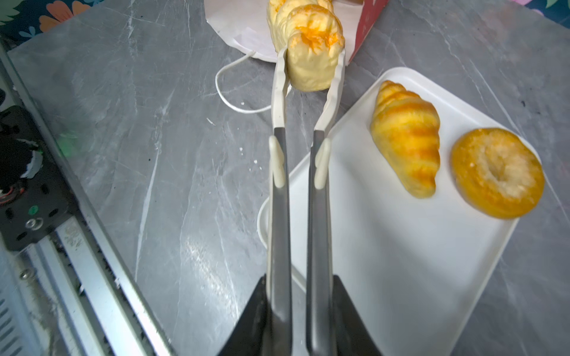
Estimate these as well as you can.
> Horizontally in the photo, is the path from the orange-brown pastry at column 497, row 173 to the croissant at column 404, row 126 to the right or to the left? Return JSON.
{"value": "left"}
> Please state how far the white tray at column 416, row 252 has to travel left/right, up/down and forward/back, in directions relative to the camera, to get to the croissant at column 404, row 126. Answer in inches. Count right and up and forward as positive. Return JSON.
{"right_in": -0.4, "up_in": 5.2, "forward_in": 0.2}
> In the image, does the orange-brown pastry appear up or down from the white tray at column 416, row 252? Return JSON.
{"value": "up"}
